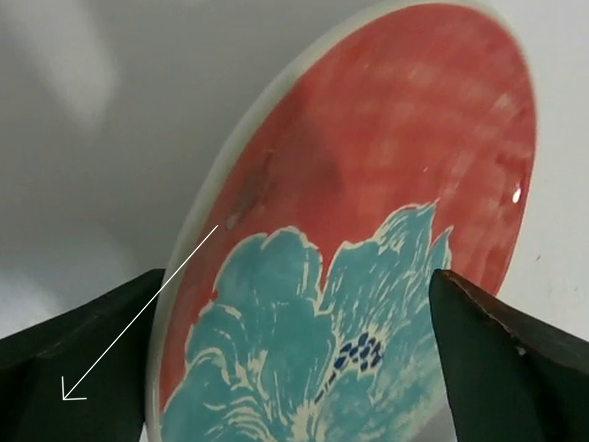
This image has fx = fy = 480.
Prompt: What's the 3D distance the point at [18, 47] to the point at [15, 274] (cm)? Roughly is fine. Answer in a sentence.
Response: They're about 6 cm apart.

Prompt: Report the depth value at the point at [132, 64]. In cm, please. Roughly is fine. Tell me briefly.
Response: About 14 cm from the camera.

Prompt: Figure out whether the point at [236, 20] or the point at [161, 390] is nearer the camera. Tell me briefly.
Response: Closer: the point at [161, 390]

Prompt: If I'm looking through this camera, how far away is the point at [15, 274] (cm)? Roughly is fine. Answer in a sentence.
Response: The point at [15, 274] sits about 14 cm away.

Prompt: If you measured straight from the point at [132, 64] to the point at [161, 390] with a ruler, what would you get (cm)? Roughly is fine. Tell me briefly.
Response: roughly 9 cm

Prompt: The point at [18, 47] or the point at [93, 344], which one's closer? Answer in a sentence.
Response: I'd say the point at [93, 344].

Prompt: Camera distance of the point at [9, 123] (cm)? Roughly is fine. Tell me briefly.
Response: About 13 cm from the camera.

